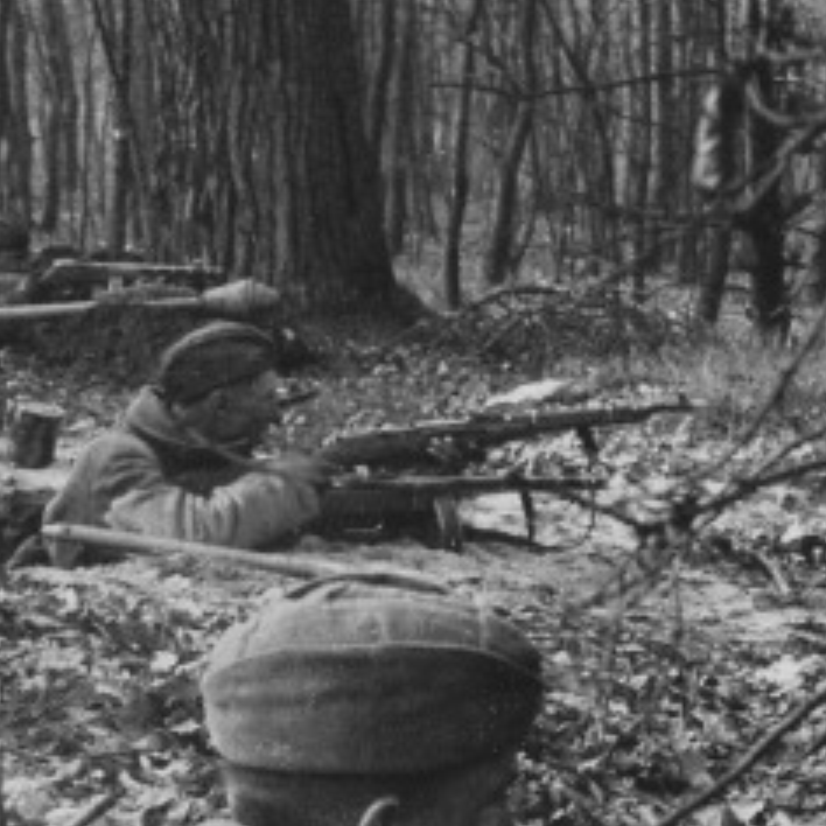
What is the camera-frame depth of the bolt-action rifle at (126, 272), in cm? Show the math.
Edges: (30, 265), (223, 281)
Actual span across the line of sight: about 34.8 cm
Apparent span = sqrt((223 - 30)^2 + (281 - 265)^2) = 194 px
Focal length: about 2620 px
Depth = focal length * actual span / apparent span = 2620 * 34.8 / 194 = 470.0 cm
